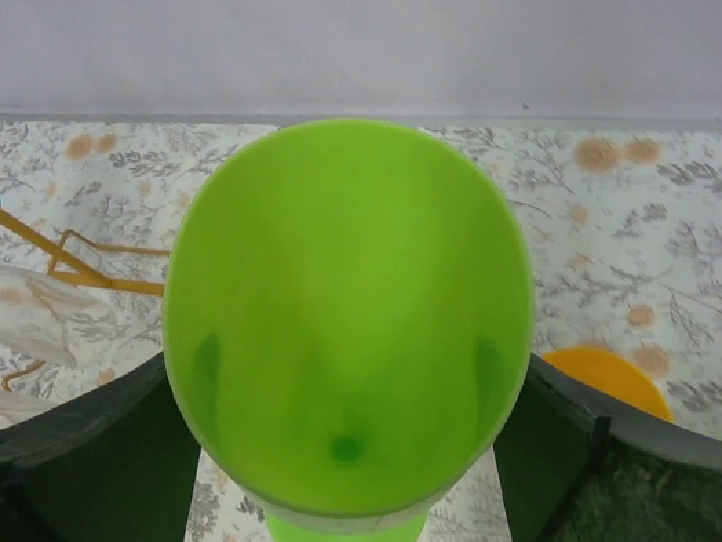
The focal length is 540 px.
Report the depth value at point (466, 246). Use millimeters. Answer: 130 mm.
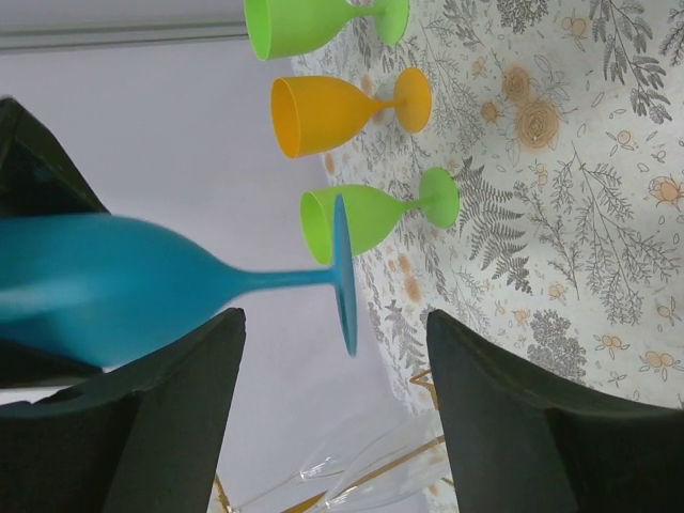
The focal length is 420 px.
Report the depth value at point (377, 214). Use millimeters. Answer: 438 mm.
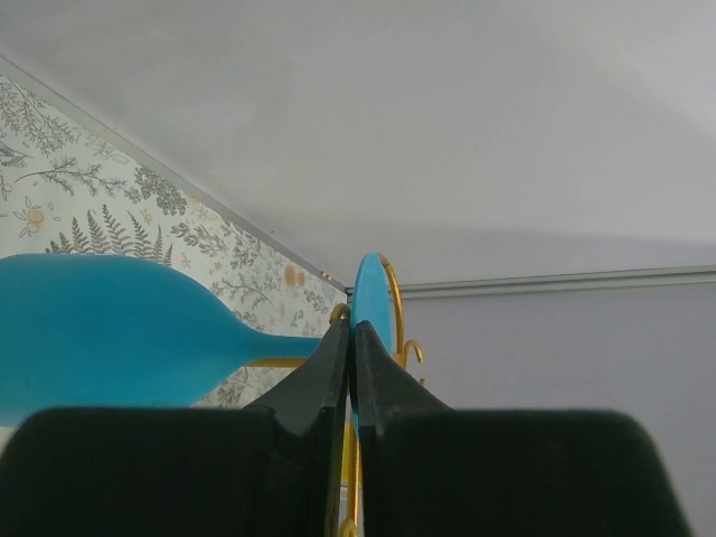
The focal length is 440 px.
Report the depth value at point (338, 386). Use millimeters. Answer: 91 mm.
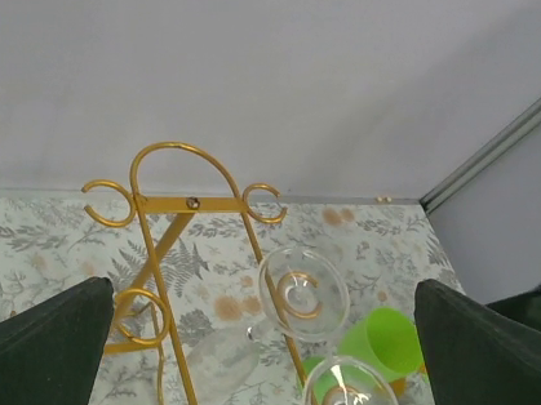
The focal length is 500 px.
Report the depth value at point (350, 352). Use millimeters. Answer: 584 mm.
